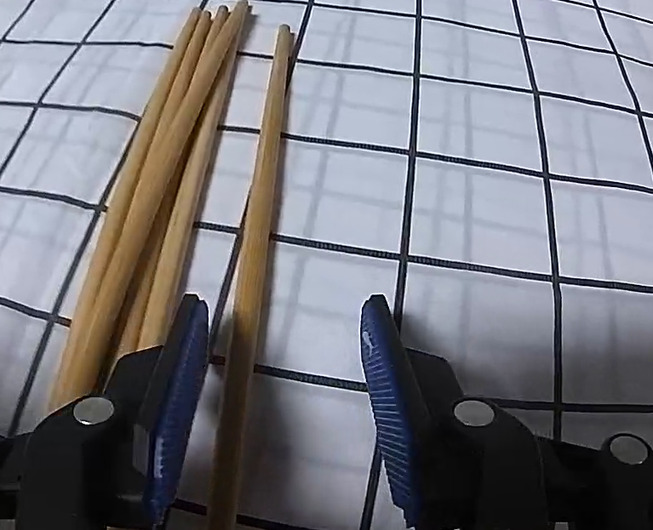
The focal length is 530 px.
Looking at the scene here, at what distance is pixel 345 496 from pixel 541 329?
0.069 metres

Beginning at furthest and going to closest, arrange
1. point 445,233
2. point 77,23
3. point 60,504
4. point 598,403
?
point 77,23 > point 445,233 > point 598,403 > point 60,504

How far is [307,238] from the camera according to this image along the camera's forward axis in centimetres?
15.0

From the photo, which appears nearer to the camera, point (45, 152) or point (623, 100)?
point (45, 152)

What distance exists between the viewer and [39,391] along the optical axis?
124 millimetres

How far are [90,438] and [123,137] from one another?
12.3cm

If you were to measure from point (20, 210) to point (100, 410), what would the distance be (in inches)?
4.15

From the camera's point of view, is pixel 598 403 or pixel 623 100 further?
pixel 623 100

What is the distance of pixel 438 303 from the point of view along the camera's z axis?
142mm

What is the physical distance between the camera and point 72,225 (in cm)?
14.9

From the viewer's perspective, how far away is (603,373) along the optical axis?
132mm

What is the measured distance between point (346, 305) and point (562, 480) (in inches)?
3.11

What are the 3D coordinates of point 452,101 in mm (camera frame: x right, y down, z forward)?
(46, -58, 179)

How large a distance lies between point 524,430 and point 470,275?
0.074m

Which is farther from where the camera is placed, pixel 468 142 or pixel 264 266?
pixel 468 142

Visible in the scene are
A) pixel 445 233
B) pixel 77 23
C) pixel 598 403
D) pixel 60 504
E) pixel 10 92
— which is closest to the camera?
pixel 60 504

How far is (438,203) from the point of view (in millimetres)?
158

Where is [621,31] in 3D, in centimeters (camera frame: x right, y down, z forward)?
(14.7, -10.7, 20.7)

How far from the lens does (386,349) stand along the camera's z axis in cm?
10.3

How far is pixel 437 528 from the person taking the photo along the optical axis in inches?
2.87

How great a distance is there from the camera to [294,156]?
0.164 meters

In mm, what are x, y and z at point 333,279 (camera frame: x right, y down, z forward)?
(2, 4, 145)

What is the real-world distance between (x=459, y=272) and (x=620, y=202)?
0.223 ft
